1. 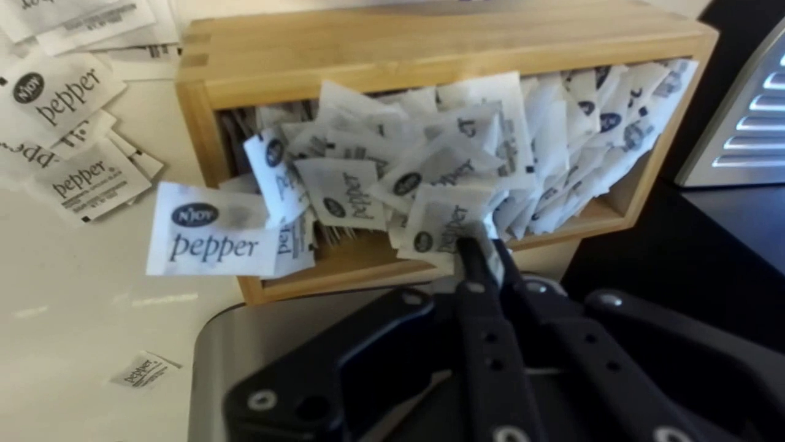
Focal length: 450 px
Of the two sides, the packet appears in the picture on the left.
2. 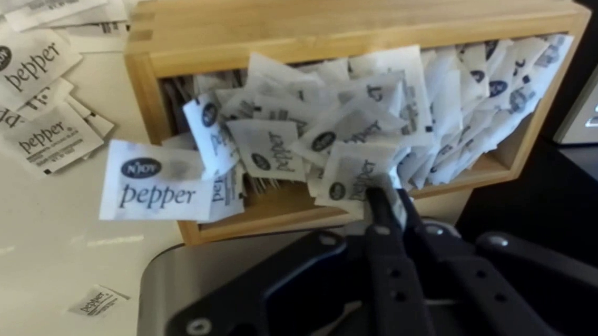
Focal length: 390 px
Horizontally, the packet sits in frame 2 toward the left.
